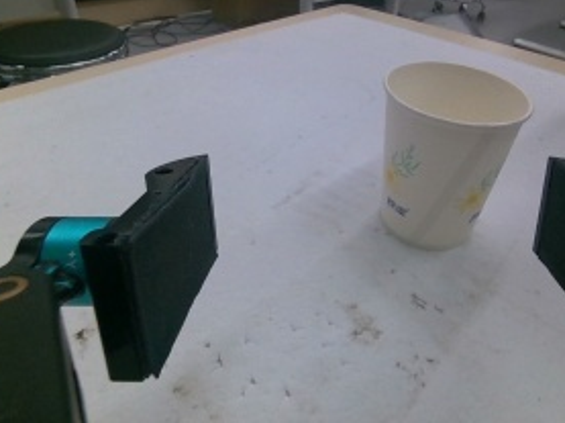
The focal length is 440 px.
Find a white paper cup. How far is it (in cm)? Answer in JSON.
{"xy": [431, 142], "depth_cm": 19.6}
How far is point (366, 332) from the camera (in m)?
0.193
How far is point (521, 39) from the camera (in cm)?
279.6
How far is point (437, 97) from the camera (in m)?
0.242
